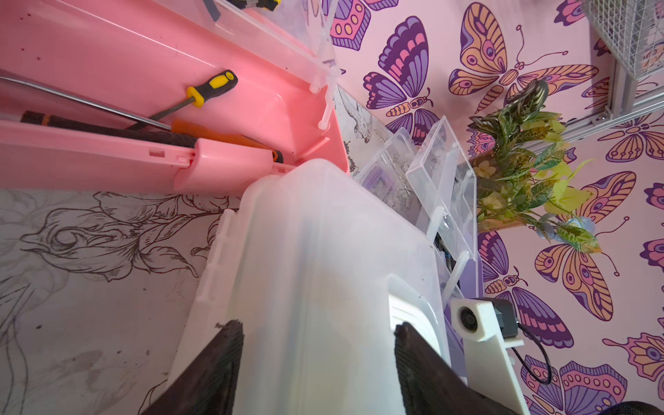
Q1. What distance is there between the black-and-yellow handle at (212, 84) and the spot at (459, 35)?
(A) 1127 mm
(B) 434 mm
(C) 699 mm
A1. B

Q2. Can you tell how far the spot at (547, 128) is from the camera?
(A) 421 mm
(B) 275 mm
(C) 117 mm
(D) 180 mm
A2. A

Q3. What's the length of the vector from the spot at (590, 160) to the spot at (111, 292)?
(A) 983 mm
(B) 1817 mm
(C) 288 mm
(D) 532 mm
A3. A

Q4. Quick one: the spot at (84, 74) or the black-and-yellow handle at (212, 84), which is farther out from the camera?
(A) the spot at (84, 74)
(B) the black-and-yellow handle at (212, 84)
A4. B

